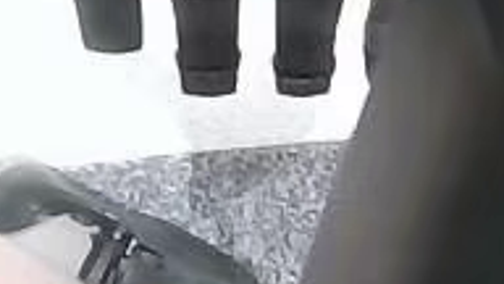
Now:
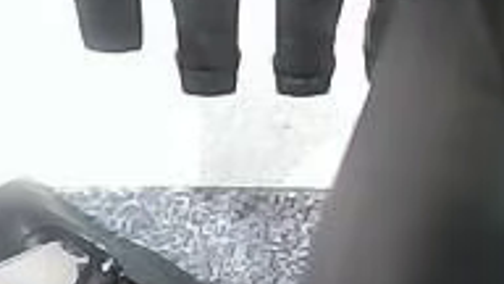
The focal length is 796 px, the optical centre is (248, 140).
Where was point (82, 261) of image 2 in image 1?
[94, 231]
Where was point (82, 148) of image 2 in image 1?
[81, 125]
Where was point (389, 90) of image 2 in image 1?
on the gripper
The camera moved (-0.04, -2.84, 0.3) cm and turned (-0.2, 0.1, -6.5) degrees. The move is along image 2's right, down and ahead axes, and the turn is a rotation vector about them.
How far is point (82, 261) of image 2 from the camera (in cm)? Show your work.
Same point in image 1: (94, 231)
Lens distortion: small
With the camera's turn undone = (94, 231) rotated by (0.2, -0.1, 6.5) degrees = (83, 210)
Shift in y = 210 − 261 = -51 px
Pixels from centre = 210 − 140 = 70 px
Depth = (focal length × move down − pixels from centre × move ahead) ÷ shift = (796 × (-2.84) − 70 × 0.3) ÷ (-51) = (-2260.64 − 21) ÷ (-51) = -2281.64 ÷ (-51) = 44.7 cm
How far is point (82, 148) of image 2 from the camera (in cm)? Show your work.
Same point in image 1: (81, 125)
Lens distortion: small
With the camera's turn undone = (81, 125) rotated by (0.2, -0.1, 6.5) degrees = (82, 103)
Shift in y = 103 − 148 = -45 px
Pixels from centre = 103 − 140 = -37 px
Depth = (focal length × move down − pixels from centre × move ahead) ÷ shift = (796 × (-2.84) − (-37) × 0.3) ÷ (-45) = (-2260.64 − (-11.1)) ÷ (-45) = -2249.54 ÷ (-45) = 50.0 cm
